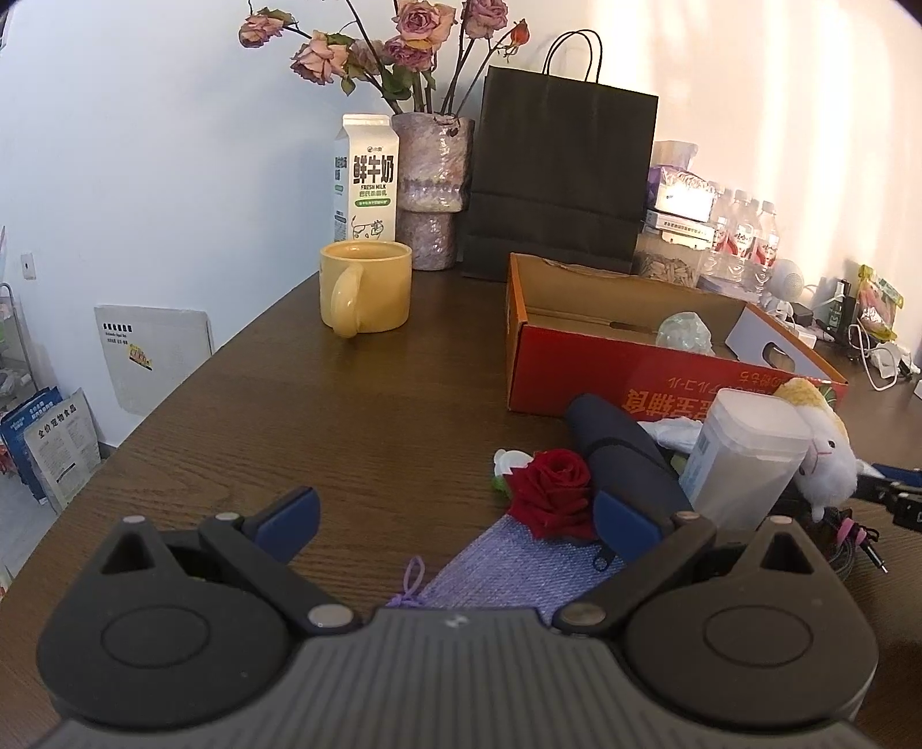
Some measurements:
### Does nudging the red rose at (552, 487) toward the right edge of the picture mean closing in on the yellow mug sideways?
No

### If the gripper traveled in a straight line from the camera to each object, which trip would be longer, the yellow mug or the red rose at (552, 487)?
The yellow mug

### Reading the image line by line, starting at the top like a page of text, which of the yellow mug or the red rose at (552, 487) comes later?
The red rose

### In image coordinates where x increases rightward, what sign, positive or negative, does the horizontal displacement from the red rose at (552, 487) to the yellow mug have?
Negative

